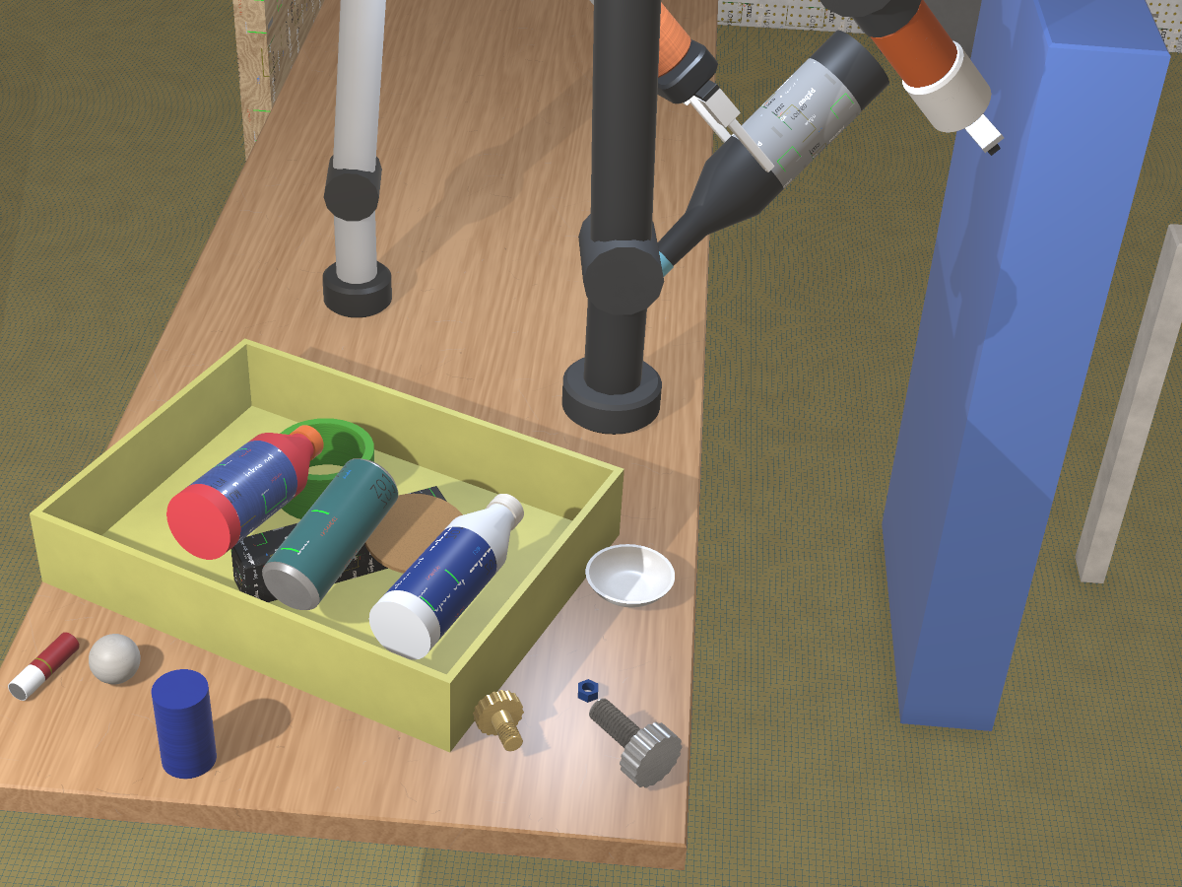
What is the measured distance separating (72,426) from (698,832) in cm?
141.0

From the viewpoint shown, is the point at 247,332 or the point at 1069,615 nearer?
the point at 247,332

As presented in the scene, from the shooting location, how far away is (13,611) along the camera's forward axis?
109.16 inches

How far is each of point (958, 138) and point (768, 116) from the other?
0.899m

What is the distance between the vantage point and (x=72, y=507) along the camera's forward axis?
148.3 cm

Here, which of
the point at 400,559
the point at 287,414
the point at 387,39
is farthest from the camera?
the point at 387,39

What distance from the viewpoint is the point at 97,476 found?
1.501 m

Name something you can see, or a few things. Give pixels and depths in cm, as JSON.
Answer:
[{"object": "bowl", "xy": [629, 575], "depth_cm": 152.4}]

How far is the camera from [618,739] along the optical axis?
134.4 cm

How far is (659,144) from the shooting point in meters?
2.173

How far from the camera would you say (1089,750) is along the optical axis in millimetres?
2642

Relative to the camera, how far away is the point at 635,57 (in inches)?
58.00

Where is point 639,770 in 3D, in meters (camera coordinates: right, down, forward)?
(0.037, 0.245, 1.313)

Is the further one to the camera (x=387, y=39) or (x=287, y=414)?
(x=387, y=39)

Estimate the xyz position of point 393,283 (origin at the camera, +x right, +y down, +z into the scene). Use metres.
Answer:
(-0.213, -0.173, 1.890)

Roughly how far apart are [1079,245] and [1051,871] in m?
0.896

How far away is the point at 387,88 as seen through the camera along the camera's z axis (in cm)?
226.2

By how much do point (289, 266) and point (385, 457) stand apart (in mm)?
362
